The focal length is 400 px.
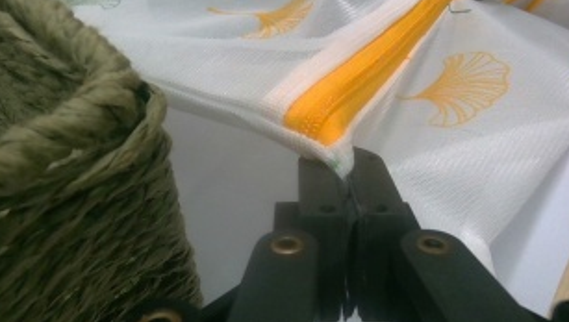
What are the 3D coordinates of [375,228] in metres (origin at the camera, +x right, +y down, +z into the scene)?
(0.018, 0.013, 0.079)

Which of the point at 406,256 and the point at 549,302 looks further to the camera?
the point at 549,302

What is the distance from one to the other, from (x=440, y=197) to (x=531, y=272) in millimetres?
60

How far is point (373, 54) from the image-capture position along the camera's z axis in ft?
0.53

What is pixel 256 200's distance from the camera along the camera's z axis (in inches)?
7.65

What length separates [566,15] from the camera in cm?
31.3

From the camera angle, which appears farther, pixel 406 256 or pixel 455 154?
pixel 455 154

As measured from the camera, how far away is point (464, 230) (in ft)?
0.60

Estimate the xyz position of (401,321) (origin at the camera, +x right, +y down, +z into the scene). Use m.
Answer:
(0.021, 0.029, 0.071)

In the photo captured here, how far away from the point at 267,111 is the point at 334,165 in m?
0.03

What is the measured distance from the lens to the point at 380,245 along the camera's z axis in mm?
79

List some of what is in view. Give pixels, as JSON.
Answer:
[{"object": "zipper", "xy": [375, 73]}]

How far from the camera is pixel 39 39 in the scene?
0.06 m

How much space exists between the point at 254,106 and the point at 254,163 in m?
0.08

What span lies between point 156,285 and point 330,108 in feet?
0.23

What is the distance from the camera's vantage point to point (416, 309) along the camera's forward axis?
0.06 metres

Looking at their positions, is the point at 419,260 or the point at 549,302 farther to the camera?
the point at 549,302

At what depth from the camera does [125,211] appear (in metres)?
0.07
